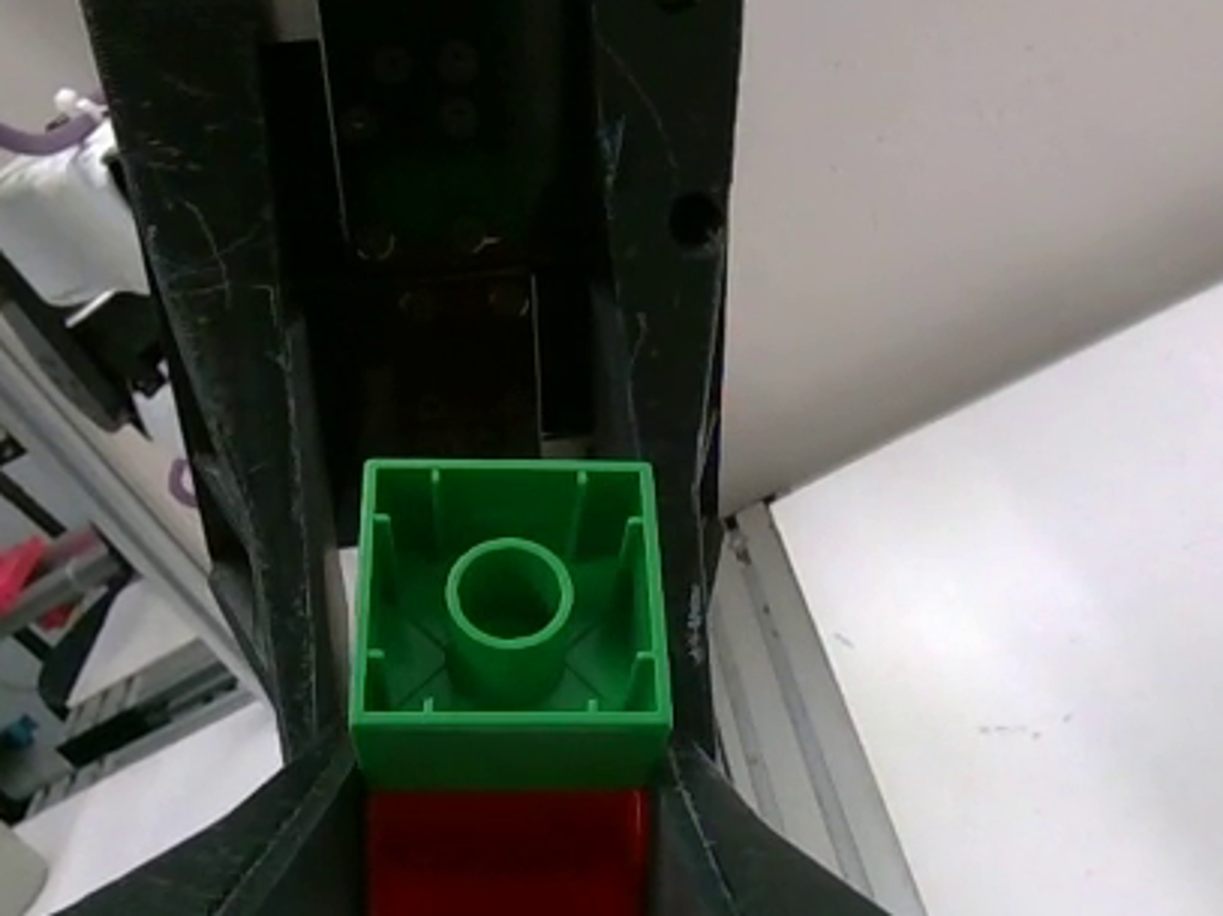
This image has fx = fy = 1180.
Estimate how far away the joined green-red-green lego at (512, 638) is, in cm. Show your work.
True span ≈ 3.5 cm
Endpoints: (512, 461), (512, 788)
Apparent span = 788 - 461 = 327 px
Distance from the camera = focal length · true span / apparent span = 1180 · 3.5 / 327 = 12.6 cm
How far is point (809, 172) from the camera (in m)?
0.716
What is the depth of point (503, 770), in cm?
12.3
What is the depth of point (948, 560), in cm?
64.1
